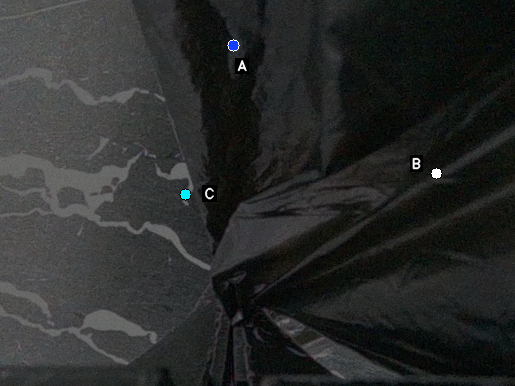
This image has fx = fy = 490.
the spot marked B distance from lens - 20 cm
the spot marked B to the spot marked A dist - 10 cm
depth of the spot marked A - 20 cm
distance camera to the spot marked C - 19 cm
